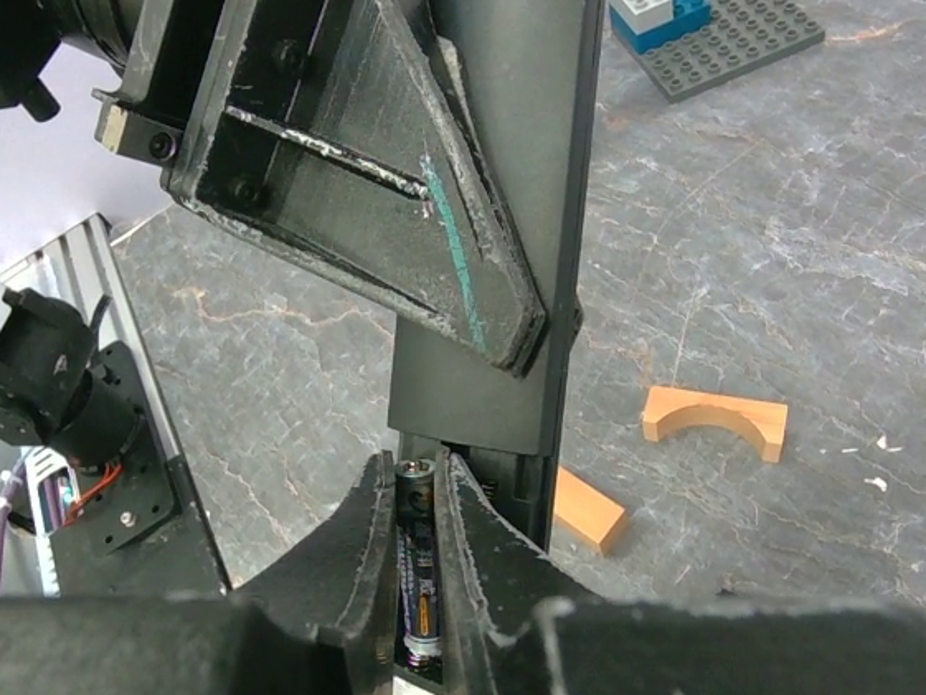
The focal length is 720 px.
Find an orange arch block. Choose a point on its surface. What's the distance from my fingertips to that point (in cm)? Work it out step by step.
Where the fingertips would meet: at (417, 467), depth ≈ 14.9 cm
Orange arch block: at (715, 421), depth ≈ 42.0 cm
Forward = object depth − fingertip depth = 42.0 − 14.9 = 27.1 cm
Right of the fingertips ≈ 17.3 cm
Down from the fingertips ≈ 0.5 cm
Total distance = √(forward² + right² + down²) = √(27.1² + 17.3² + 0.5²) = 32.2 cm
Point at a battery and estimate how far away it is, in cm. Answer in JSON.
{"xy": [418, 555], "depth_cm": 13.3}
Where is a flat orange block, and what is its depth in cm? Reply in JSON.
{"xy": [588, 509], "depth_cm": 39.7}
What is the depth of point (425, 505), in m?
0.13
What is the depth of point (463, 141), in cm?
13.5
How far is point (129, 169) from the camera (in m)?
0.74
